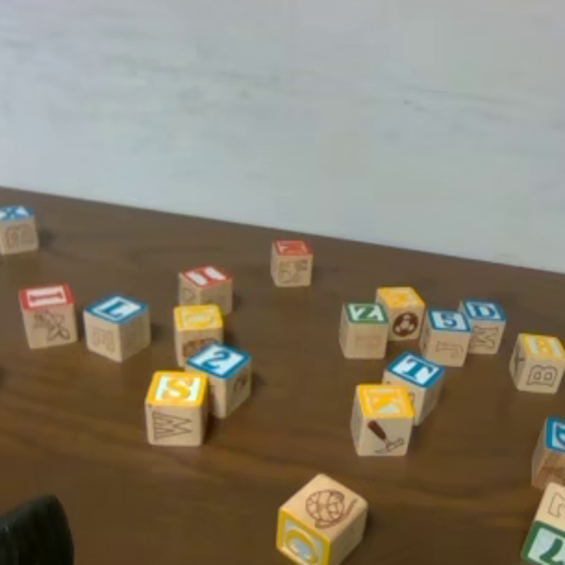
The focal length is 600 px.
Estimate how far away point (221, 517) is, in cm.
29.8
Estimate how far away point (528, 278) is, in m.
0.600
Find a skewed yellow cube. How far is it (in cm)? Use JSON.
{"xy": [175, 406], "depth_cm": 32.2}
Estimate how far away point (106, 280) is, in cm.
48.5
